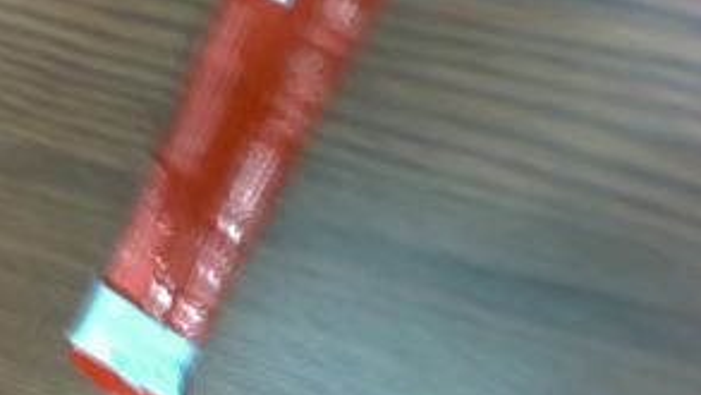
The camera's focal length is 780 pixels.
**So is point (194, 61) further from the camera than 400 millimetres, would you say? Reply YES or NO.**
NO

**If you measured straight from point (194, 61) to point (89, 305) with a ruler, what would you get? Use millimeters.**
The distance is about 69 millimetres.

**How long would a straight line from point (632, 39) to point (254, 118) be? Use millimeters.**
My estimate is 74 millimetres.

